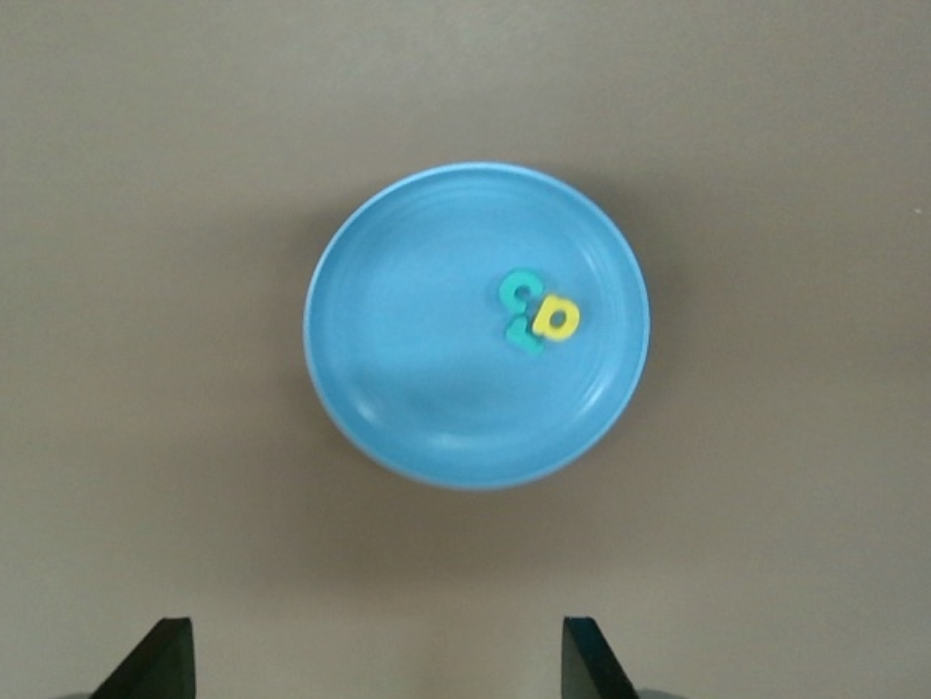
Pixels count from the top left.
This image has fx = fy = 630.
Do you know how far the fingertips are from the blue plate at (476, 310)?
242 millimeters
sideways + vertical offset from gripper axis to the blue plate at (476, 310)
44 millimeters to the right / 93 millimeters up
